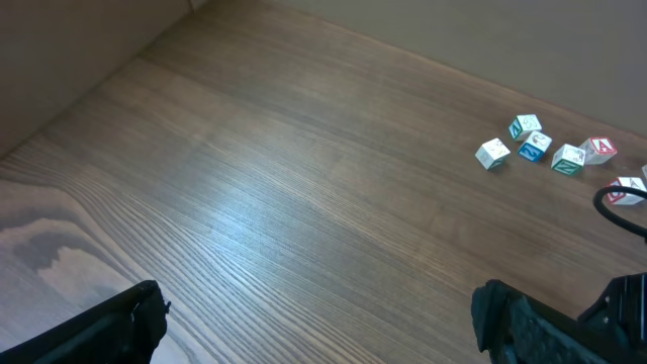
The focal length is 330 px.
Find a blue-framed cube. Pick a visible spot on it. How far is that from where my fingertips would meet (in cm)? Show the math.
Where the fingertips would meet: at (321, 298), depth ≈ 9.5 cm
Blue-framed cube: at (538, 142), depth ≈ 49.5 cm
Ahead = object depth − fingertip depth = 49.5 − 9.5 = 40.0 cm
Right of the fingertips ≈ 32.6 cm
Down from the fingertips ≈ -9.5 cm
Distance = √(ahead² + right² + down²) = √(40.0² + 32.6² + (-9.5)²) = 52.5 cm
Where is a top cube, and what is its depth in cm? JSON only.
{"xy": [527, 124], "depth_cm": 51.2}
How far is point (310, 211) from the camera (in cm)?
47.1
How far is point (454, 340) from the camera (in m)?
0.39
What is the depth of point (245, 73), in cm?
61.3
